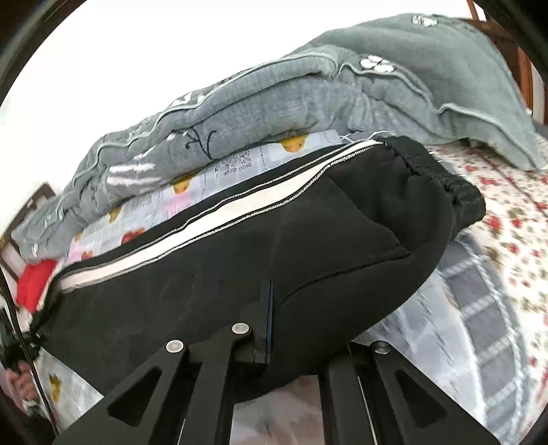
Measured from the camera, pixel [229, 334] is 8 centimetres away.
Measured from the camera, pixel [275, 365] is 7 centimetres away.
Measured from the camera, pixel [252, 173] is 36 centimetres away.
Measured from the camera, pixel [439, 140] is 26 centimetres away.
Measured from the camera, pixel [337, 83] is 29 centimetres away.
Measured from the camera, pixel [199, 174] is 40 centimetres away.
